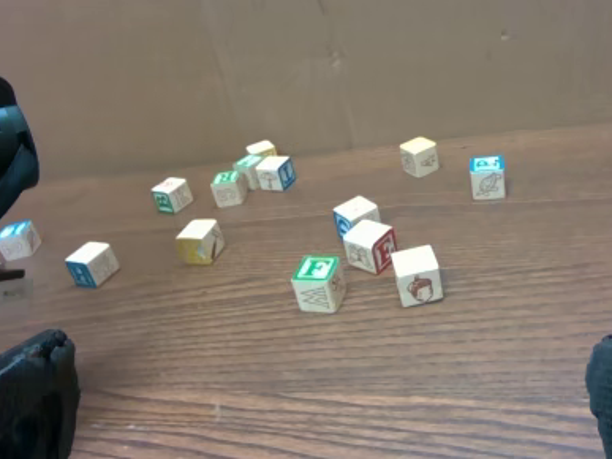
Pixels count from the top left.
How far does the TCP still need to travel forward to reach the level of the blue-faced cube seen at (484, 165)? Give it in cm.
Answer:
36.7 centimetres
right of the claw: the blue-faced cube seen at (484, 165)?
Answer:
yep
